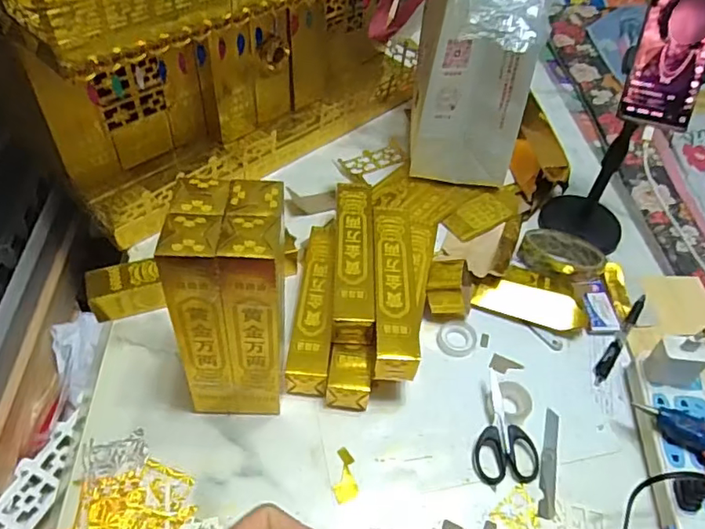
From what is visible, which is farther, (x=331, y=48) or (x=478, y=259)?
(x=331, y=48)

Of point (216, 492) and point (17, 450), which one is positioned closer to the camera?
point (216, 492)

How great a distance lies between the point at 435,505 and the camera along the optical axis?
0.513 m

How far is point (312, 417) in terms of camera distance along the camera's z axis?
1.839ft

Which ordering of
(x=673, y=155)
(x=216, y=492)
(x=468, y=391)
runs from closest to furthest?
(x=216, y=492) < (x=468, y=391) < (x=673, y=155)

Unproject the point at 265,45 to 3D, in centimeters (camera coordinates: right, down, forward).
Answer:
(-11.5, -29.0, 72.9)

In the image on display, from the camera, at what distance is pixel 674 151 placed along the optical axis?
1371 millimetres

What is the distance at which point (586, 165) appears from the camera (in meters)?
0.838

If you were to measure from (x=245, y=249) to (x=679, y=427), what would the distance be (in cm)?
43.2

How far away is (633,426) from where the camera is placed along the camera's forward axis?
56.7 cm

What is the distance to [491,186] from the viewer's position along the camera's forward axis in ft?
2.541

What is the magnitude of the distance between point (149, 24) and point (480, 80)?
390 millimetres

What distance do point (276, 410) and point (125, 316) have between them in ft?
0.696

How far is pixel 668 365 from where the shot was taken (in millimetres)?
545

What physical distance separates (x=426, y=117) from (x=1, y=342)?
23.75 inches

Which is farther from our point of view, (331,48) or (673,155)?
(673,155)

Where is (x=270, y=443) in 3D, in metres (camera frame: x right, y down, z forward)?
(-0.080, 0.175, 0.539)

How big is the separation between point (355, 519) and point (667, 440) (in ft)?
1.020

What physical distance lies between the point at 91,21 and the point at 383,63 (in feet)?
1.895

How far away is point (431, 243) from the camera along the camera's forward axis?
0.663 meters

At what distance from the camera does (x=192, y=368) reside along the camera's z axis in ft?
1.628

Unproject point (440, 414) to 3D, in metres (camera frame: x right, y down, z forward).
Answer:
(0.090, 0.154, 0.564)

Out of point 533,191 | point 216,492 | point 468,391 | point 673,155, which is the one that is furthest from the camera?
point 673,155
